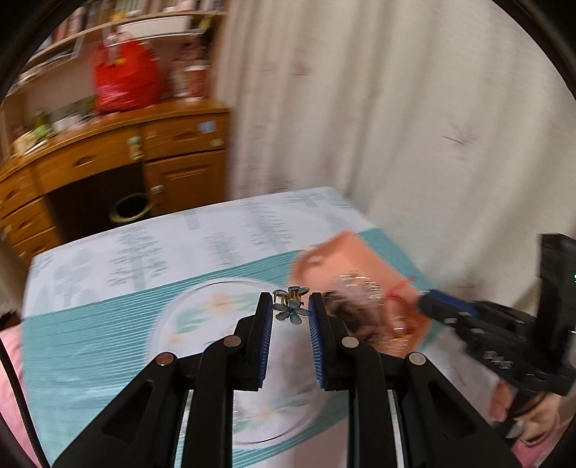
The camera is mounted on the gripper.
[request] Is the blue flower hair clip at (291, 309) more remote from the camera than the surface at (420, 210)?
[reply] No
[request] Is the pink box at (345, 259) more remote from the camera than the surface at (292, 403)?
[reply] Yes
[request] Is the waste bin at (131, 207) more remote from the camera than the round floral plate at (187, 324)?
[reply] Yes
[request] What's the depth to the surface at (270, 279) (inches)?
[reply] Approximately 11.3 in
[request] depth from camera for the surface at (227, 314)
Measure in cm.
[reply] Approximately 24.0 cm
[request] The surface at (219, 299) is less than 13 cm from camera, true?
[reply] No
